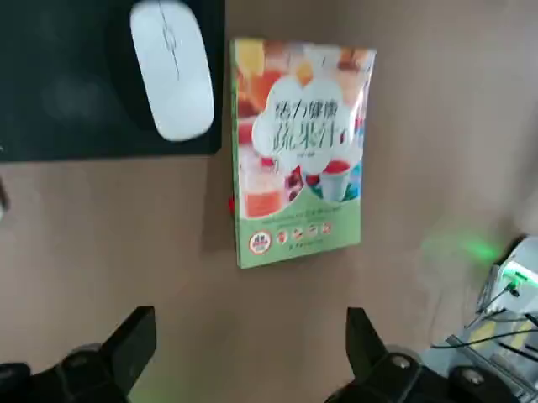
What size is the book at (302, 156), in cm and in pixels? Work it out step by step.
Real size: about 24.0 cm
Edge pixels: (302, 43), (302, 254)
Apparent size = 254 - 43 = 211 px
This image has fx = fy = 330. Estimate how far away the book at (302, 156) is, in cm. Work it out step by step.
Distance from the camera = focal length * real size / apparent size = 330 * 24.0 / 211 = 37.5 cm
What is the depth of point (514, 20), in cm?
50.0
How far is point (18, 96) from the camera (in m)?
0.247
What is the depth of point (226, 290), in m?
0.419
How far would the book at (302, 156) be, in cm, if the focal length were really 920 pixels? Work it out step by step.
Distance from the camera = focal length * real size / apparent size = 920 * 24.0 / 211 = 104.6 cm
